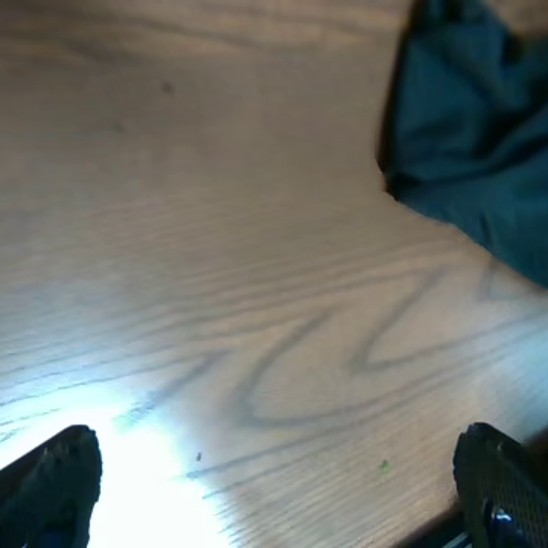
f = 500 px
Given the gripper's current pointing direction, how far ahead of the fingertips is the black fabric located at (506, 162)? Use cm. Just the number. 29.7
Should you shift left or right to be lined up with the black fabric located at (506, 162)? right
